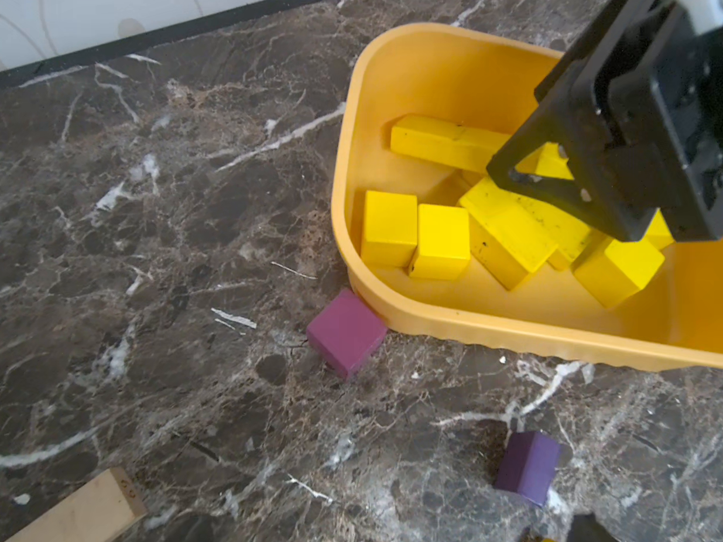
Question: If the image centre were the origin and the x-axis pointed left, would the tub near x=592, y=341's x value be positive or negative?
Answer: negative

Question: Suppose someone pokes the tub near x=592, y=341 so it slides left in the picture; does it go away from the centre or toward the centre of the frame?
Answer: toward the centre

